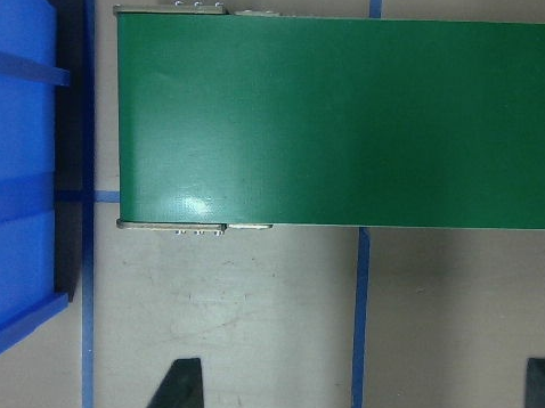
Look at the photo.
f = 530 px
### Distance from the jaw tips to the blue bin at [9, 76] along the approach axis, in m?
around 0.221 metres

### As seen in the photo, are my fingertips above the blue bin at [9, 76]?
no

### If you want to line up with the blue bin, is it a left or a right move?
left

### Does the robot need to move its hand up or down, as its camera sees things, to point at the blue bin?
up

